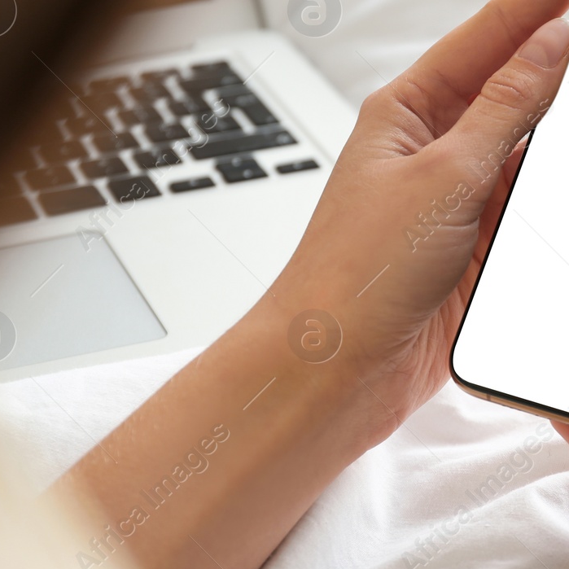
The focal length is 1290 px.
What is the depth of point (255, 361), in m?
0.38
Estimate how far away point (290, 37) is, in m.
0.61
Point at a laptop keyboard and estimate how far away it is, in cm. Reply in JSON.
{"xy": [139, 145], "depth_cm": 51.7}
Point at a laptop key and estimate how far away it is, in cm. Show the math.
Location: (241, 143)
Endpoints: (193, 151), (295, 138)
Size in pixels = √((295 - 193)² + (151 - 138)²) = 103 px
Physical size ≈ 4.2 cm
Depth = focal length × physical size / size in pixels = 1290 × 4.2 / 103 = 52.6 cm
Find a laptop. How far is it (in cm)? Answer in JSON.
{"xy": [149, 197], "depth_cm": 49.1}
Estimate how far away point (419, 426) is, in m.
0.41
